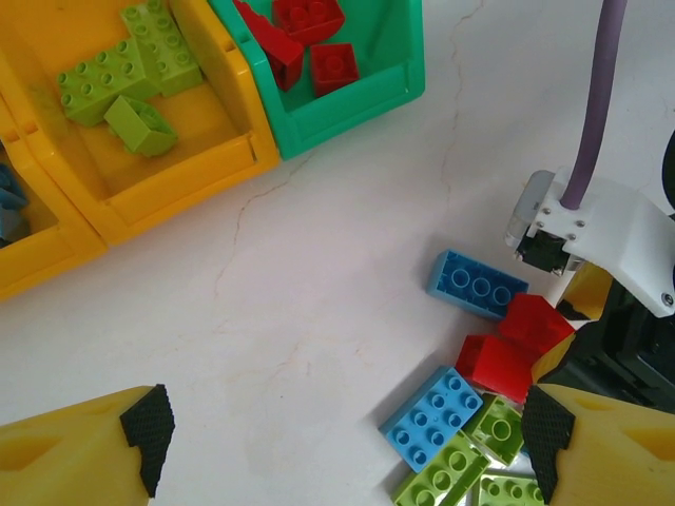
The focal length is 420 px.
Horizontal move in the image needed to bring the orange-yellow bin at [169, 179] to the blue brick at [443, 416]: right.
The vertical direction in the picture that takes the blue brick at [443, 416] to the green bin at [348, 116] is up.
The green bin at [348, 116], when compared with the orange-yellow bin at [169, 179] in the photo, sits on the right.
